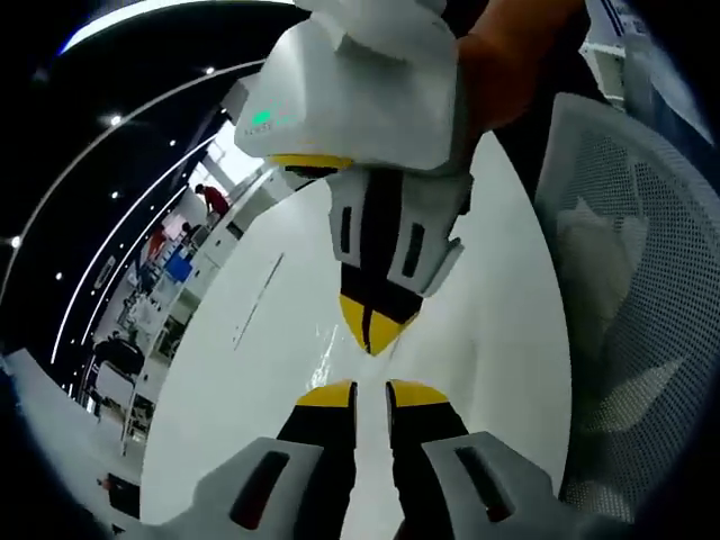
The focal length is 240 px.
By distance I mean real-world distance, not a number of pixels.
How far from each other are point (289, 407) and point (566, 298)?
36.9 centimetres

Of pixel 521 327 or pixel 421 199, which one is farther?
pixel 521 327

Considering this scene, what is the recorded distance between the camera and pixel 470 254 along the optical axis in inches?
11.16

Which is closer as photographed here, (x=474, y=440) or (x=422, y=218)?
(x=474, y=440)

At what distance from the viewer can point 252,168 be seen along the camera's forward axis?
4.949m

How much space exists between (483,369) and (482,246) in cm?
15.8

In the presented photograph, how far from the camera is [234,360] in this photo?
0.434m

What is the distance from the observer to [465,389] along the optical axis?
0.615 ft

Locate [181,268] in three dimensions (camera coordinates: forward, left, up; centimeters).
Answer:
(188.2, 186.9, 3.1)

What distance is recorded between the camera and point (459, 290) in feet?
0.856

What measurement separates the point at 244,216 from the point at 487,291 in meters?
3.517

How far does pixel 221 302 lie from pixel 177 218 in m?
6.069

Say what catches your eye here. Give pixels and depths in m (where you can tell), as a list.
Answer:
- bag (329, 354): 0.308 m
- grey mesh chair (630, 339)

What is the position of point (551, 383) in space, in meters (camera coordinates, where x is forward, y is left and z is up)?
(0.141, -0.160, -0.096)

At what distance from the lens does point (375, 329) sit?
0.150 m

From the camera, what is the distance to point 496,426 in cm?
14.8

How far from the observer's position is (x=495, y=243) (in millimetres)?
271

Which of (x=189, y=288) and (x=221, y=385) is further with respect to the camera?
(x=189, y=288)
